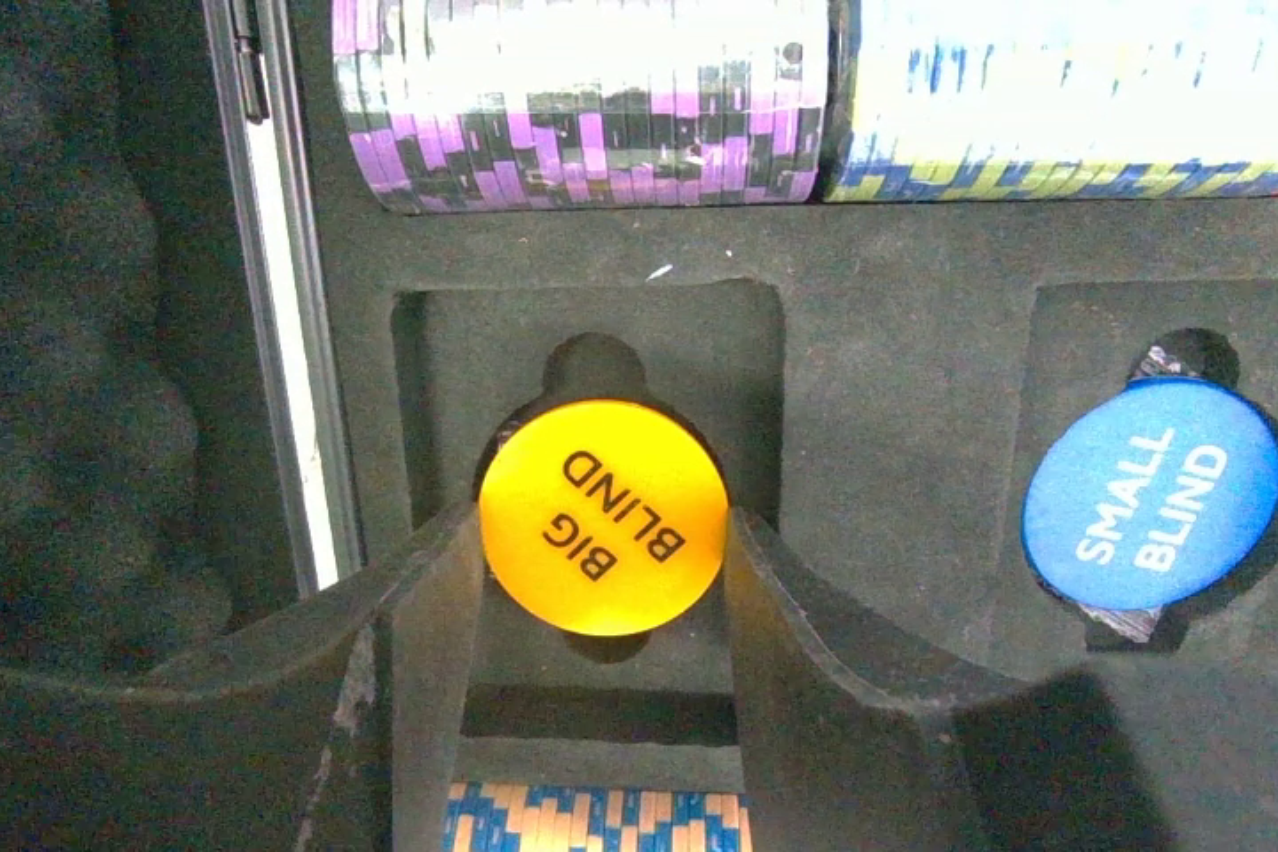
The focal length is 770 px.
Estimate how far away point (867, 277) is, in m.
0.124
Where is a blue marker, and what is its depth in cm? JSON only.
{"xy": [1152, 494], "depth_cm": 14.6}
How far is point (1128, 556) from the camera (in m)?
0.151
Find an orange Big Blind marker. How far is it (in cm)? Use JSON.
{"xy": [604, 497], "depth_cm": 13.7}
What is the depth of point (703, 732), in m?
0.157
